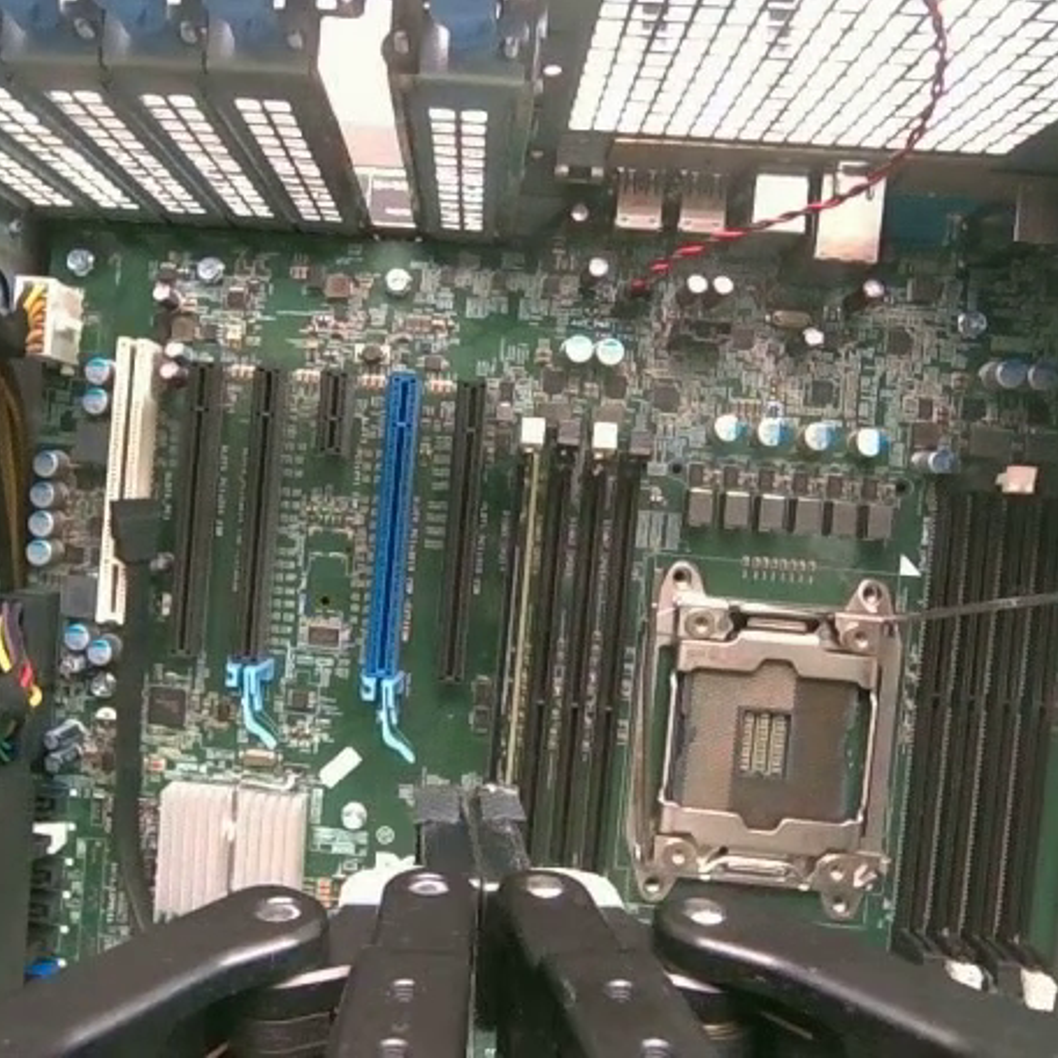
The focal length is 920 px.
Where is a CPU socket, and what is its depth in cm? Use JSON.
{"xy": [780, 711], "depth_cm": 27.1}
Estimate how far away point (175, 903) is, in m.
0.28
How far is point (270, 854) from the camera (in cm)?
27.8
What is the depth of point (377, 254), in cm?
28.0
